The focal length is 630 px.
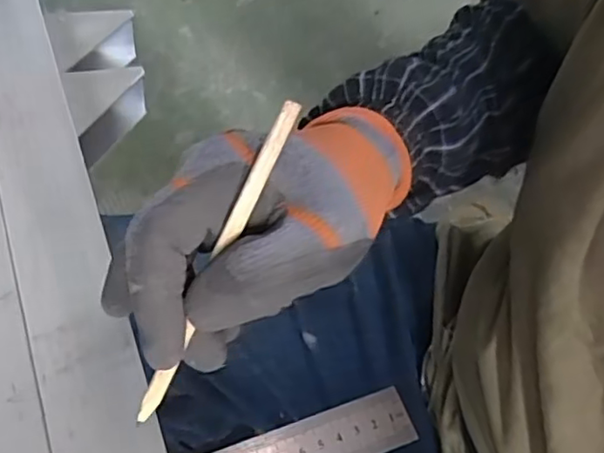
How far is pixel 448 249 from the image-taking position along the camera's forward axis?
1.610 feet

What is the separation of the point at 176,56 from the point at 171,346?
43.55 inches

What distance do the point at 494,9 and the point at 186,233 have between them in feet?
0.88

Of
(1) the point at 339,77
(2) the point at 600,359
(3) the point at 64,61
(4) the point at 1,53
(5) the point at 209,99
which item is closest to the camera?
(2) the point at 600,359

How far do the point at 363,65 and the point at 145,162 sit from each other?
0.57 meters

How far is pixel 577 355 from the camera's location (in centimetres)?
29.6

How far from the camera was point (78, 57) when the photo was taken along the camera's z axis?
49.9cm

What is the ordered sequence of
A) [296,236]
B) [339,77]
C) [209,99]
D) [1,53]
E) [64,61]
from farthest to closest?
1. [339,77]
2. [209,99]
3. [64,61]
4. [1,53]
5. [296,236]

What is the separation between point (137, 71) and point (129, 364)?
0.895 ft

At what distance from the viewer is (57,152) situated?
37.1 cm

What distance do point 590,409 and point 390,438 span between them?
3.70 inches

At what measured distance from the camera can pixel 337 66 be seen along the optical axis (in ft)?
4.47

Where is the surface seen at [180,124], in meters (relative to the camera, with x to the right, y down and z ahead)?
(-0.232, -0.196, 1.193)

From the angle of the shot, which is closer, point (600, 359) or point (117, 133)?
point (600, 359)

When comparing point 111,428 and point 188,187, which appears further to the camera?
point 111,428

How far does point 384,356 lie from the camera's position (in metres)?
0.47

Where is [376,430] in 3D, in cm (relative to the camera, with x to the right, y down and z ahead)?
(3.8, 10.3, 31.9)

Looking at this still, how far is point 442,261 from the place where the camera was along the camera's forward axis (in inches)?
19.20

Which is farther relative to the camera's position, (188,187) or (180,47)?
(180,47)

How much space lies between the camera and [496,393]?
1.128 feet

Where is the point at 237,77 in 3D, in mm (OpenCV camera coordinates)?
(-131, -302, 1272)

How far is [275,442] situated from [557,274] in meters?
0.15

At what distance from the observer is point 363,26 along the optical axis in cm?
145.5
